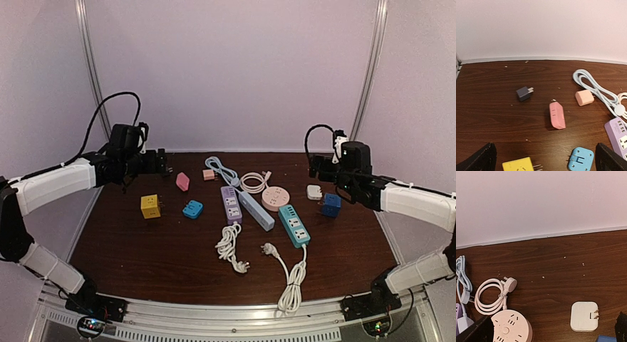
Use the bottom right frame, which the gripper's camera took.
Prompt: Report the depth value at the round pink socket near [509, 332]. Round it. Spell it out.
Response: twenty-five centimetres

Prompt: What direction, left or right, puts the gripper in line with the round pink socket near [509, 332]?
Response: left

